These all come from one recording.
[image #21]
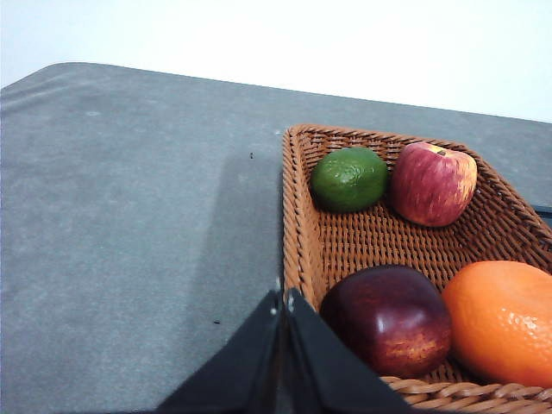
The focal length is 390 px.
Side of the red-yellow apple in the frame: right.
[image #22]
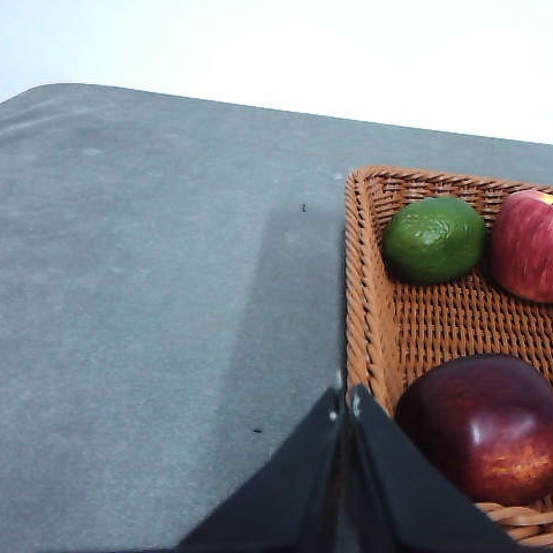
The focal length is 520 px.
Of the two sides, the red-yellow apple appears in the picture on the right.
